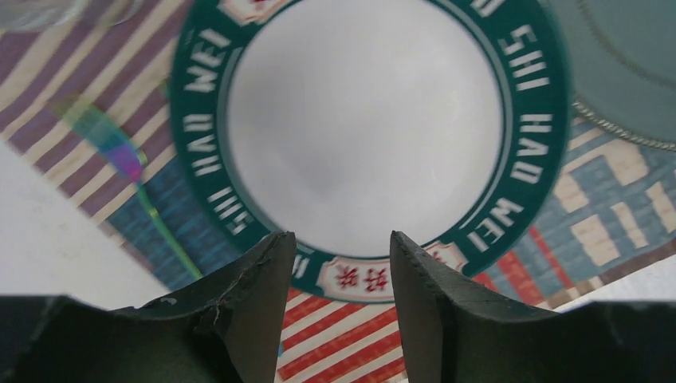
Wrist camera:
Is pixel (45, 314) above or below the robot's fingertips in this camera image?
below
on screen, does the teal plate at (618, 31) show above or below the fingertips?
above
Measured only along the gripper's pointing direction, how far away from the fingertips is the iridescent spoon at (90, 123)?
8.5cm
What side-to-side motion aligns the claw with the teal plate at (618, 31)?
12.7cm to the right
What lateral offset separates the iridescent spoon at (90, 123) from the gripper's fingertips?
15.3cm to the left
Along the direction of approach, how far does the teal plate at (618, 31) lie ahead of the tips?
7.7cm
